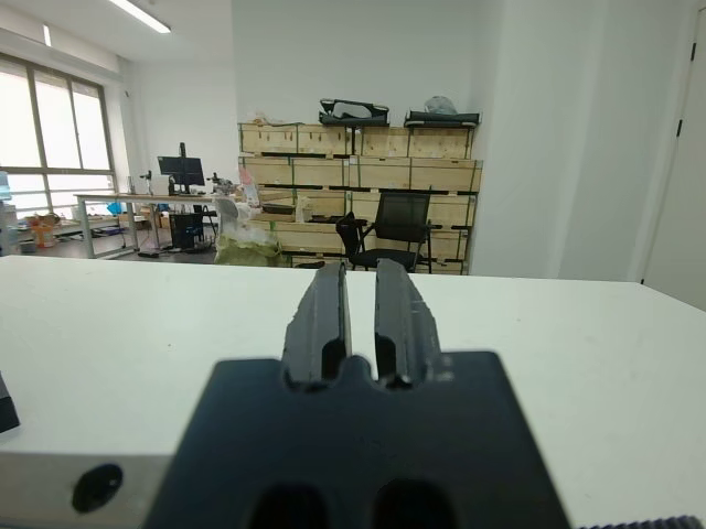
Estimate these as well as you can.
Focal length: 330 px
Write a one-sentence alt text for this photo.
A dark two-fingered gripper extends over a white tabletop in a room with stacked wooden crates, a chair and a desk with a monitor.
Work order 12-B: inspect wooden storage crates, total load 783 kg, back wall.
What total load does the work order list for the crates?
The work order lists a total load of 783 kg.
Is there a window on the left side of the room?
Yes, there is a large window on the left side of the room.
What's the distance to the spot near (x=396, y=226) from the camera position (meters)? Just the number.
2.34
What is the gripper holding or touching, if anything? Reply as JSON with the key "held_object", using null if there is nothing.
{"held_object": null}
